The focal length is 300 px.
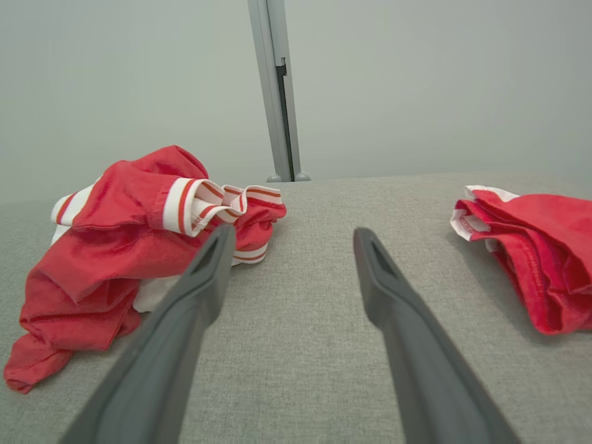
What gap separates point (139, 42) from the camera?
608 millimetres

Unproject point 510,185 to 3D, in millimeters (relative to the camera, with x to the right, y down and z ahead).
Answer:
(271, -46, 371)

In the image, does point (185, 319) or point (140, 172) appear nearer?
point (185, 319)

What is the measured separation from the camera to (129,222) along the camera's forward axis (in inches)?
7.28

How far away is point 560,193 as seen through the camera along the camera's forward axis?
0.346 m

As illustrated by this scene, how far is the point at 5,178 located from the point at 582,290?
123.5cm

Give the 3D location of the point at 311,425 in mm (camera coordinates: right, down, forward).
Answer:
(9, 116, 170)

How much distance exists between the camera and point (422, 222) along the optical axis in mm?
315

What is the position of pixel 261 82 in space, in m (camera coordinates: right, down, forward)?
(-0.072, -0.293, 0.626)

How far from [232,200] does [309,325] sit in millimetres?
120

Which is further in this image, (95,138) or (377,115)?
(95,138)

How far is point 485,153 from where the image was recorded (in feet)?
2.121

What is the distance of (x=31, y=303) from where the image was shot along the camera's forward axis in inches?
7.74

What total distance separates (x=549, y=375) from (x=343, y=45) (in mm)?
589

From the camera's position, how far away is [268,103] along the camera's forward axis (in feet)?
2.135

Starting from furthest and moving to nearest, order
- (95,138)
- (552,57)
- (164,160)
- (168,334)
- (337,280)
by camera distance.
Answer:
(95,138) → (552,57) → (337,280) → (164,160) → (168,334)

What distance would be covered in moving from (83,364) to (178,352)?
211mm

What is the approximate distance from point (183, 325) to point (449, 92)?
0.678 metres

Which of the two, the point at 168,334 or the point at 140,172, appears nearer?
the point at 168,334

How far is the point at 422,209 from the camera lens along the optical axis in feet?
1.105

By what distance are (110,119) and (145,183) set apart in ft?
2.160

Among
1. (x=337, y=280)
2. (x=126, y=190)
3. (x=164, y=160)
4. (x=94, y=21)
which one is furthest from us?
(x=94, y=21)

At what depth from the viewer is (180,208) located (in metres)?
0.192
